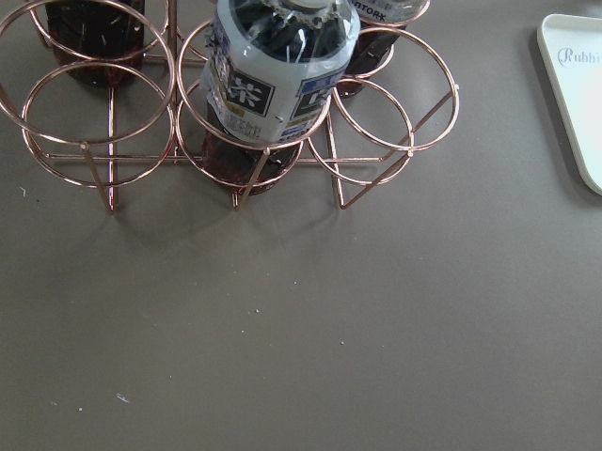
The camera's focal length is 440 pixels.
**Please give distance of the point at [233, 69] from the point at [571, 306].
a) 38.5 cm b) 25.6 cm**
a

**Compare the point at [233, 69] with the point at [253, 401]: which one is closer to the camera?
a) the point at [233, 69] b) the point at [253, 401]**
a

**Less than 30 cm from the camera: is that where the point at [436, 42] is?
a) Yes b) No**
b

**Guess how far the point at [324, 222] is from the lens.
a) 36.0 cm b) 63.6 cm**
a

**Along the viewing direction, how far away is the point at [324, 93]?
a) 28.6 cm b) 20.4 cm**
b

**Hey, which is nearer the camera, the point at [10, 303] or the point at [571, 306]?
a) the point at [10, 303] b) the point at [571, 306]**
a

